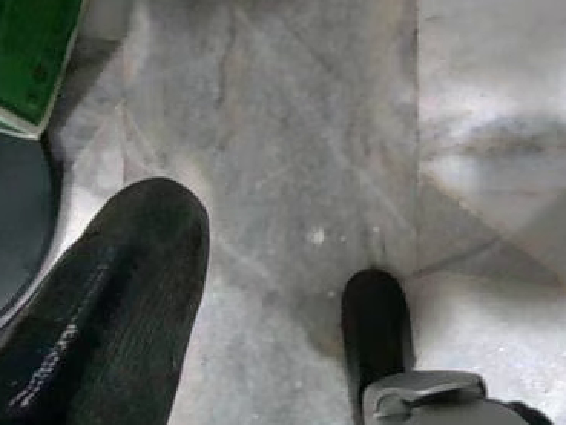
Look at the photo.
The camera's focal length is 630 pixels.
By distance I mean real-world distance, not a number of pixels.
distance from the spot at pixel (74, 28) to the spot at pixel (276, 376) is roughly 43.4 centimeters
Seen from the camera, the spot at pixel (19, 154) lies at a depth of 70.8 centimeters.
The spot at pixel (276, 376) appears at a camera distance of 68.4 centimeters.
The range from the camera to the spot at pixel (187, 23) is 70.2 centimeters.
